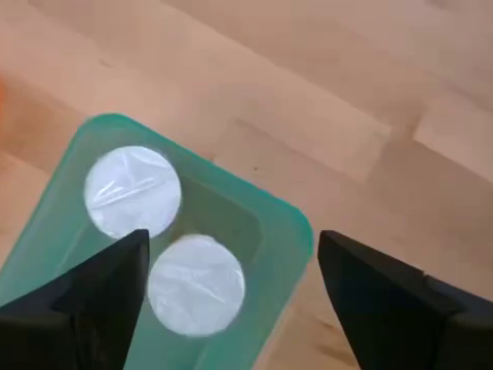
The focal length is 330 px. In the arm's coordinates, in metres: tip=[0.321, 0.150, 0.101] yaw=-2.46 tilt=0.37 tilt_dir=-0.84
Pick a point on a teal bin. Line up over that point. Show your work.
Teal bin: pixel (230, 211)
Where the gripper would land: (226, 212)
Gap right in the picture ≈ 0.002 m
Gap up in the picture ≈ 0.001 m
Picture right, in the arm's axes = (cos(yaw), sin(yaw)) = (cos(-2.46), sin(-2.46)) = (-0.777, -0.630)
Picture up, in the arm's axes = (-sin(yaw), cos(yaw)) = (0.630, -0.777)
Move = gap right × picture right + gap up × picture up = 0.002 × (-0.777, -0.630) + 0.001 × (0.630, -0.777) = (-0.001, -0.002) m
Target = tip + move = (0.321, 0.150) + (-0.001, -0.002) = (0.320, 0.148) m
Length of the move = √((-0.001)² + (-0.002)²) = 0.002 m
Already lined up (within 0.02 m)? 0.002 < 0.02, so yes
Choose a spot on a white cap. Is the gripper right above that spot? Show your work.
White cap: pixel (195, 284)
Where the gripper would land: (226, 212)
Gap right in the picture ≈ -0.017 m
Gap up in the picture ≈ -0.027 m
Picture right, in the arm's axes = (cos(yaw), sin(yaw)) = (cos(-2.46), sin(-2.46)) = (-0.777, -0.630)
Picture up, in the arm's axes = (-sin(yaw), cos(yaw)) = (0.630, -0.777)
Move = gap right × picture right + gap up × picture up = -0.017 × (-0.777, -0.630) + (-0.027) × (0.630, -0.777) = (-0.004, 0.032) m
Target = tip + move = (0.321, 0.150) + (-0.004, 0.032) = (0.317, 0.182) m
Length of the move = √((-0.004)² + 0.032²) = 0.032 m
Lined up (within 0.02 m)? 0.032 ≥ 0.02, so no
